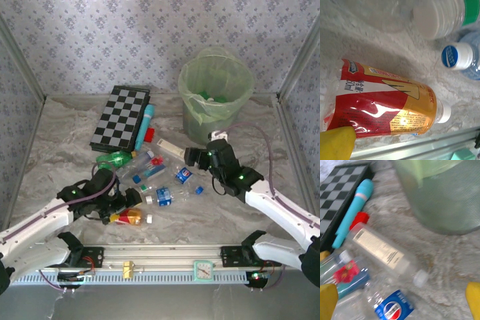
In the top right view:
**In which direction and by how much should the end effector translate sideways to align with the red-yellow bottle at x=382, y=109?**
That's 2.7 cm left.

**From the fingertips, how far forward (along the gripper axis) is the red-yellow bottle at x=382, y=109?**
Roughly 1.0 cm.

